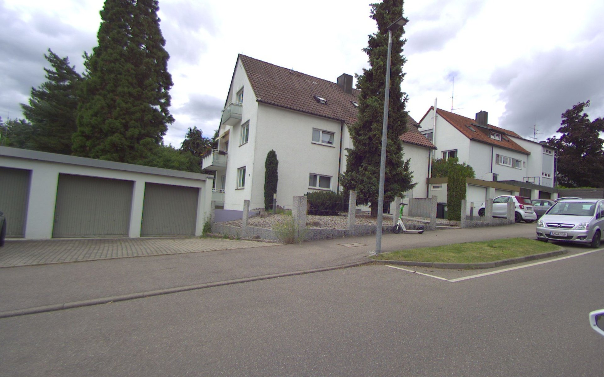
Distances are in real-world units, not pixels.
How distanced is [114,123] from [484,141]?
3537 cm

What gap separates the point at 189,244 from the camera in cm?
913

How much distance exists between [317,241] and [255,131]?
9.71 m

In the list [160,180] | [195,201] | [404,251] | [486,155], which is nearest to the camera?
[404,251]

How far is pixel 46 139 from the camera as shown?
3094 centimetres

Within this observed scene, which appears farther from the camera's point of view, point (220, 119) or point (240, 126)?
point (220, 119)

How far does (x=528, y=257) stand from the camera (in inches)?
321

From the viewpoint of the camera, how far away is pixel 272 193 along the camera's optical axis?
15291mm

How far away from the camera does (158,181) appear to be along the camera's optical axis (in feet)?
42.0

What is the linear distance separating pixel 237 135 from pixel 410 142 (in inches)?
475

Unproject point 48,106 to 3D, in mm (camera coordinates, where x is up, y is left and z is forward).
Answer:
(9813, 30811, 37318)

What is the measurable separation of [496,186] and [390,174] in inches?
523

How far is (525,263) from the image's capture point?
24.2ft

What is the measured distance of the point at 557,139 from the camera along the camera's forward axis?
41682 mm

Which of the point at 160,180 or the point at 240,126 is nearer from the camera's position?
the point at 160,180

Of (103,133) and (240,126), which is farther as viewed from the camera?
(103,133)

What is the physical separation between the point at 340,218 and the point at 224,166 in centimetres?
1256

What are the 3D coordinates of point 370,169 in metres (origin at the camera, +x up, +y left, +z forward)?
(0.92, -2.98, 13.95)

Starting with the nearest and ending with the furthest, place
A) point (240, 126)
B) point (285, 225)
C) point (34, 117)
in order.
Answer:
point (285, 225), point (240, 126), point (34, 117)

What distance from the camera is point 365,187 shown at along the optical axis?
13693 mm

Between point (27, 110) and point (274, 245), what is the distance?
1660 inches

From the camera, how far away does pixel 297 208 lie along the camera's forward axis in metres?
10.0

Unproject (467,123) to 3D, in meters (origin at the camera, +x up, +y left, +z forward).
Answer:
(7.17, -18.09, 34.41)
